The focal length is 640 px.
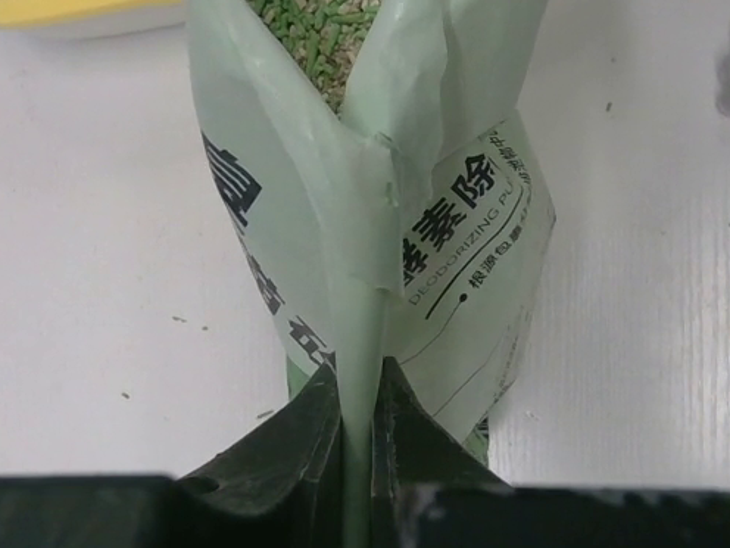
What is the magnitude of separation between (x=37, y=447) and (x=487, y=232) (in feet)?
1.216

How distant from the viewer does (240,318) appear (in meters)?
0.376

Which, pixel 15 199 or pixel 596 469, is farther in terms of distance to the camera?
pixel 15 199

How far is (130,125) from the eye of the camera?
0.399 m

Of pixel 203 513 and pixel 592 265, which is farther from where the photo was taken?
pixel 592 265

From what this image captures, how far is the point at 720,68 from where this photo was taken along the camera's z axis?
307mm

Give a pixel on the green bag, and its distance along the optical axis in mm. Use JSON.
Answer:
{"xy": [449, 242], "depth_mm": 156}

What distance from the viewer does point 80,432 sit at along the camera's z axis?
1.333 feet

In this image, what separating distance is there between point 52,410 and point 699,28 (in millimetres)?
433

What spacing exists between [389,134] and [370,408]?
0.150 feet

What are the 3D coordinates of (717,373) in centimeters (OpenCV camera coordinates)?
(17.4, 4.9, 30.5)

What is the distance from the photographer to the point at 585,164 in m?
0.324

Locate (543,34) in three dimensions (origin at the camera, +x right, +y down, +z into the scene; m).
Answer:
(0.093, -0.124, 0.331)

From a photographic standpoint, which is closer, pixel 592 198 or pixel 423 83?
pixel 423 83

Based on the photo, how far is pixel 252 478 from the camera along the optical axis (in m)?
0.077

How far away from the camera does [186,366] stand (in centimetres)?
38.6

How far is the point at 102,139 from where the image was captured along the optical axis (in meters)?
0.404

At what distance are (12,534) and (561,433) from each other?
324mm
